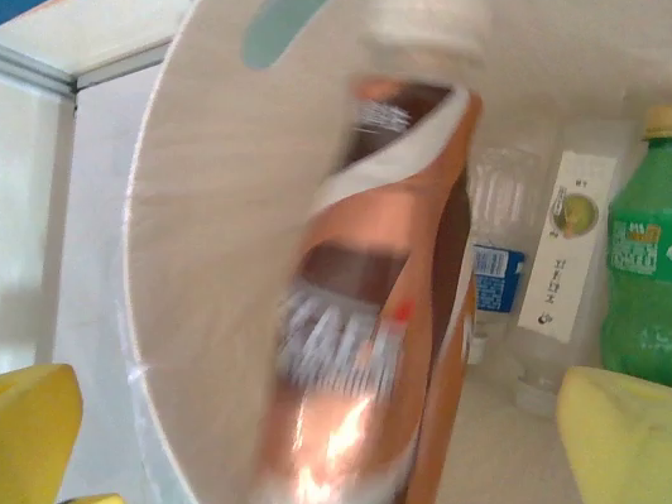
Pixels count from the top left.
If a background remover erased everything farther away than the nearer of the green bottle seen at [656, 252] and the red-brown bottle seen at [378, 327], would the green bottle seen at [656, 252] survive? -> no
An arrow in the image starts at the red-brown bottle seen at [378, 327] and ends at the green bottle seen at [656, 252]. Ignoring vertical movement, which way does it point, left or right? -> right
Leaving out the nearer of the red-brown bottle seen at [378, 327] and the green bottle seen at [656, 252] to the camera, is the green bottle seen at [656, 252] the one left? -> yes
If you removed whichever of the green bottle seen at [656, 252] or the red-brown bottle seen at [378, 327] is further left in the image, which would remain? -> the green bottle
